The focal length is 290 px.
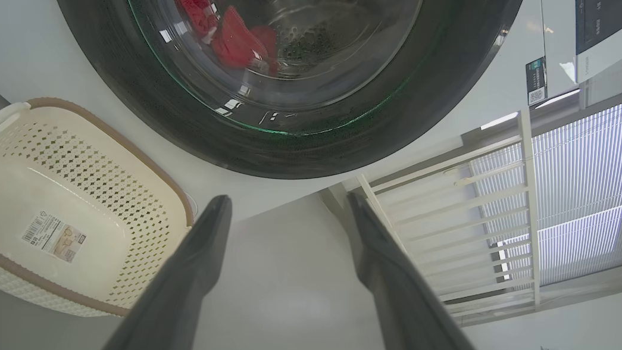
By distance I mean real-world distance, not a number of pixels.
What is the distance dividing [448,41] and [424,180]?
4.880ft

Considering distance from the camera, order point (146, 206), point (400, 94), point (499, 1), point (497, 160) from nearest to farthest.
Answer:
1. point (499, 1)
2. point (400, 94)
3. point (146, 206)
4. point (497, 160)

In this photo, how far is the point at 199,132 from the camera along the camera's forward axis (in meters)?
0.381

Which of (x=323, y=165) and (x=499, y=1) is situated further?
(x=323, y=165)

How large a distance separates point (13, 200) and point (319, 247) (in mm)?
1121

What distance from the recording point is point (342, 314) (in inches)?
51.20

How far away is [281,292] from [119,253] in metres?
0.565

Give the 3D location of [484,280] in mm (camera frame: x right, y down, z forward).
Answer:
(1255, 768, 2250)

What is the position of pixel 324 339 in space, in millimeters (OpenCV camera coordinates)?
(46, 586, 1078)

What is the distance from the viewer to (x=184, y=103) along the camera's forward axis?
366 millimetres

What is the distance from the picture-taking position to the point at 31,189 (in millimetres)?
400

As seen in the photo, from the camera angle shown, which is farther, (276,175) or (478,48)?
(276,175)

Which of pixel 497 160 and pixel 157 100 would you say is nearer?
pixel 157 100

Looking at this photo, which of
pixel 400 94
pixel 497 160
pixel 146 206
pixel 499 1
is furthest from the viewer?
pixel 497 160

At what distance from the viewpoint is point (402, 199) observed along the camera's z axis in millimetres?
1814

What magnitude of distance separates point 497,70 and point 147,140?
0.507 metres

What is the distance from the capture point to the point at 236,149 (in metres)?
0.400

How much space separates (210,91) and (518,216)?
6.636 ft

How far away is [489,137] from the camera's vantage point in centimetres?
151.5

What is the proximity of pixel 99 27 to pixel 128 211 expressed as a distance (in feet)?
1.077

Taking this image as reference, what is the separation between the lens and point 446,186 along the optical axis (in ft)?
5.658

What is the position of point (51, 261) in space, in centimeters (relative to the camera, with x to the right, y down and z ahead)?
(-37.9, 12.9, 39.3)

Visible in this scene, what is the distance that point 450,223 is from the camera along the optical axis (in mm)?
1886
